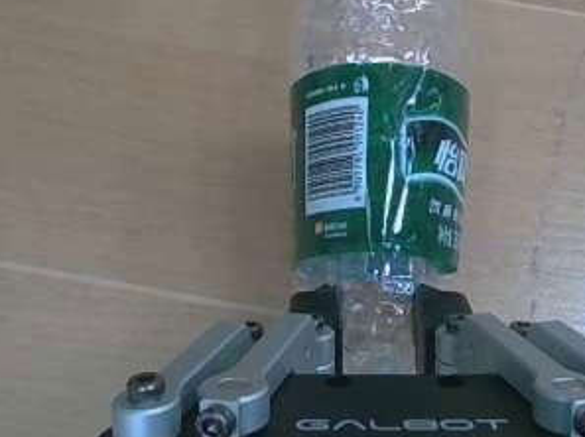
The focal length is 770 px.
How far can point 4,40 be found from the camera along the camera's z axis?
29.7cm

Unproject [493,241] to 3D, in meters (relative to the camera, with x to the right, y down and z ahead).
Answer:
(0.070, 0.007, 0.266)

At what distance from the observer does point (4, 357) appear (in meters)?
0.257

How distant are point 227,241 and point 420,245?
0.090m

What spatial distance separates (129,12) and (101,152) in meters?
0.061

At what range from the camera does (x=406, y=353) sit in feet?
0.653

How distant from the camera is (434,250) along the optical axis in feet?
0.654

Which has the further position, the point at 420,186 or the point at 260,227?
the point at 260,227

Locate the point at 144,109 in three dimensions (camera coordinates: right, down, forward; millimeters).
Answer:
(-54, -41, 286)

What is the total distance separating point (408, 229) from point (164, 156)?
11.5cm

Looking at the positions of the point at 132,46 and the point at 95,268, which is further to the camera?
the point at 132,46

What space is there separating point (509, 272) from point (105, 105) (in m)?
0.157

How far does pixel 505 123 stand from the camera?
0.922 ft

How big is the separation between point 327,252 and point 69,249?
10.9 centimetres

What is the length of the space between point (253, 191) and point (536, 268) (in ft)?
0.334

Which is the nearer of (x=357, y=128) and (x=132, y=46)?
(x=357, y=128)

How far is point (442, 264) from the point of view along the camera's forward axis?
0.202m

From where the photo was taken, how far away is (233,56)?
0.963ft

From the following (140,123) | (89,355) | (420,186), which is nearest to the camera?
(420,186)

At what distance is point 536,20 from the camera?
29.6 centimetres

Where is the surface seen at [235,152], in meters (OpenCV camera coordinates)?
(-0.020, -0.024, 0.280)

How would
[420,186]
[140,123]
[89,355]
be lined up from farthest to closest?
[140,123] > [89,355] > [420,186]

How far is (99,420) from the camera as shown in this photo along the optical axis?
25.0 cm
